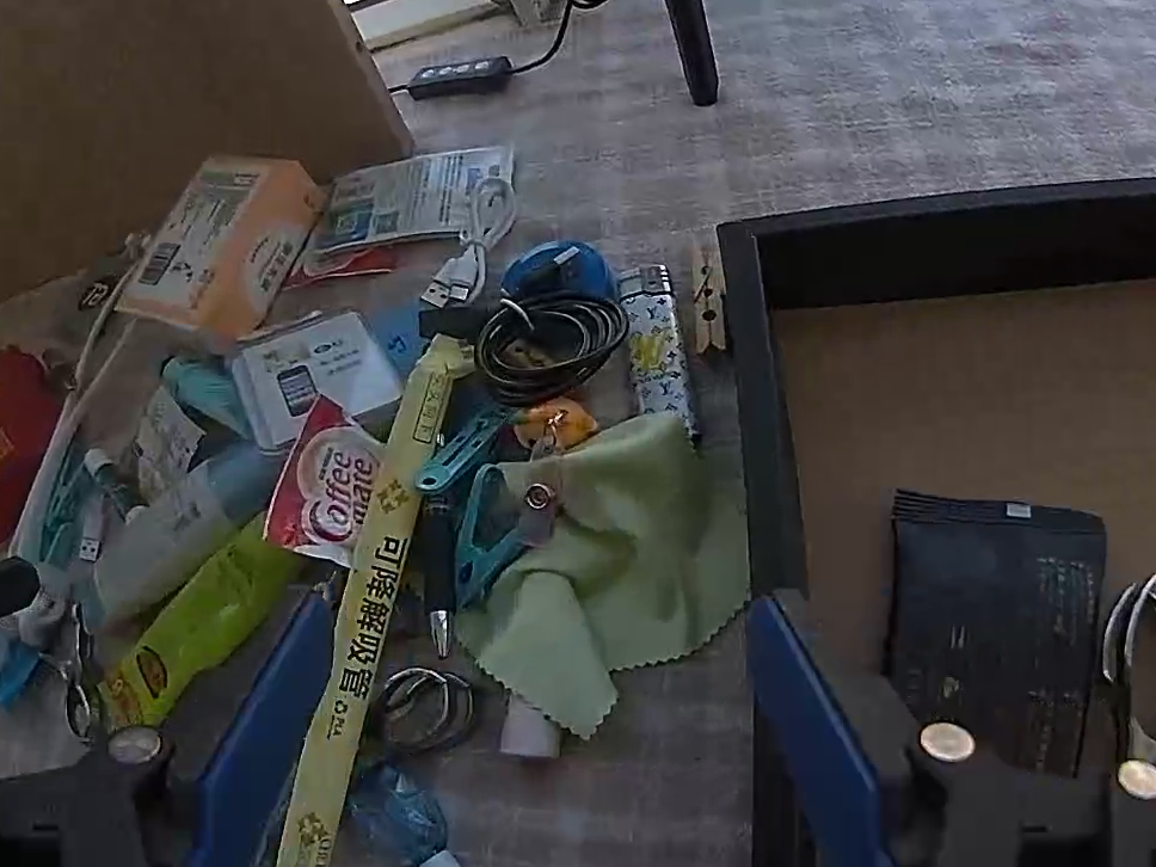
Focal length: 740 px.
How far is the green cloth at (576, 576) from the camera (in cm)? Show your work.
Physical size ≈ 10.8 cm
Edges: (474, 658), (711, 469)
Size in the image = √((711 − 474)² + (658 − 469)²) = 303 px
Distance from the camera = focal length × physical size / size in the image = 740 × 10.8 / 303 = 26.4 cm
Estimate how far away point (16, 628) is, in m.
0.338
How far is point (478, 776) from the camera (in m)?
0.246
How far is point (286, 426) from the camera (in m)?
0.298
